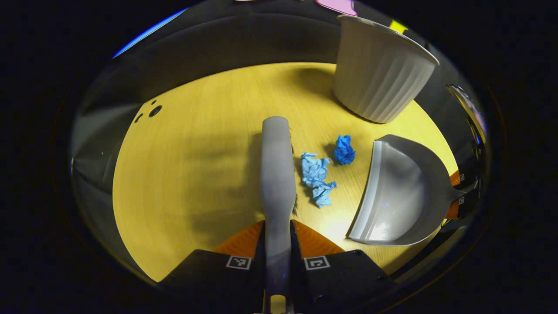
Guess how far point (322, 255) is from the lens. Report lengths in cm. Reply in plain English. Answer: The distance between the lens and point (322, 255) is 7.1cm.
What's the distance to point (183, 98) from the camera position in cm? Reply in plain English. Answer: Point (183, 98) is at a depth of 28.3cm.
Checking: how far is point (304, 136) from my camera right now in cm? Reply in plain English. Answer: Point (304, 136) appears at a camera distance of 21.7cm.
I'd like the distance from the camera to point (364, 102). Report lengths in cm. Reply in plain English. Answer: The depth of point (364, 102) is 20.8cm.
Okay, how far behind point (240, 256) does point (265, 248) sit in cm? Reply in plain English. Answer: The camera's distance to point (265, 248) is greater than its distance to point (240, 256) by 2.0cm.
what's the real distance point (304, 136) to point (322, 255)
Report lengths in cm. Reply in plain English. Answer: Point (304, 136) and point (322, 255) are 18.7cm apart.
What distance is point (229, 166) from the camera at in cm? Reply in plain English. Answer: From where the picture was taken, point (229, 166) is about 19.6cm away.
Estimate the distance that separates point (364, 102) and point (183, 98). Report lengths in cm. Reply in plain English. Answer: The actual distance between point (364, 102) and point (183, 98) is close to 43.7cm.
